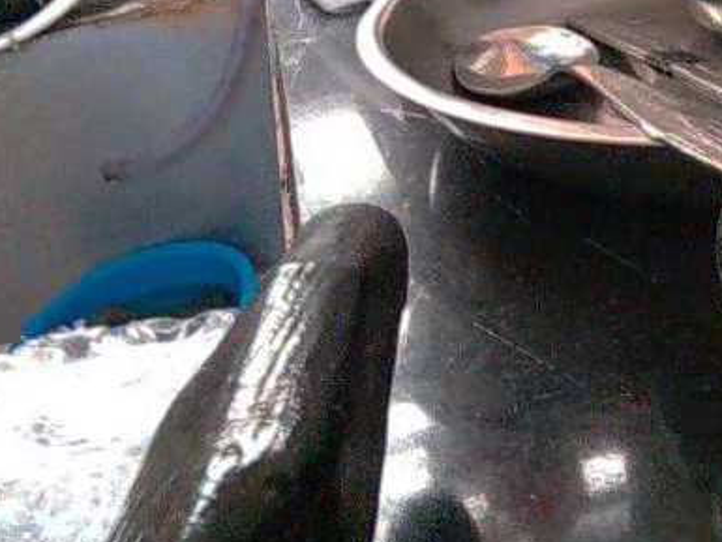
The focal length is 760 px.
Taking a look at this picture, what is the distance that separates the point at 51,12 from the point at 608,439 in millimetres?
456

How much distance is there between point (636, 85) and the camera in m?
0.141

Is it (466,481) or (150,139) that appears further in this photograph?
(150,139)

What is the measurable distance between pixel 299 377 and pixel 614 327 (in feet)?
0.255

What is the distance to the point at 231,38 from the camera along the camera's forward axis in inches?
19.14

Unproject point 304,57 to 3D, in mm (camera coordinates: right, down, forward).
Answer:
(-21, -83, 289)

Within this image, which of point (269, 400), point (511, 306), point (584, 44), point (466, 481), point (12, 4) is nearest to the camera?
point (269, 400)

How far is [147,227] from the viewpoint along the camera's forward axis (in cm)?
55.1

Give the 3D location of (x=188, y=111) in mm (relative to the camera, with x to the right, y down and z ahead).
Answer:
(-114, -107, 509)

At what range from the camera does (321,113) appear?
23.8 cm

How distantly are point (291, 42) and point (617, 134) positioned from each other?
0.215m

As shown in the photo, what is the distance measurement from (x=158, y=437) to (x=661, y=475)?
0.068 meters

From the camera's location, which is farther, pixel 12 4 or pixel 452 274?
pixel 12 4

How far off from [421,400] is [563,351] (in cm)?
2.5

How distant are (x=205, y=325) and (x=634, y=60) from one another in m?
0.122

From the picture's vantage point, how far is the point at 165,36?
18.98 inches

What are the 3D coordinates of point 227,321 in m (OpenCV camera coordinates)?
(-0.020, 0.007, 0.119)

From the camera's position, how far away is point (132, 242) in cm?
55.6

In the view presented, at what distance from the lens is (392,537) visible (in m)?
0.104

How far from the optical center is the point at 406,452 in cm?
11.5

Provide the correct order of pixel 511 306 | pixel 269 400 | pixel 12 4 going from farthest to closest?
1. pixel 12 4
2. pixel 511 306
3. pixel 269 400

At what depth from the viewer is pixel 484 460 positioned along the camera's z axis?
0.110 meters

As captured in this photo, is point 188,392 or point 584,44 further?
point 584,44
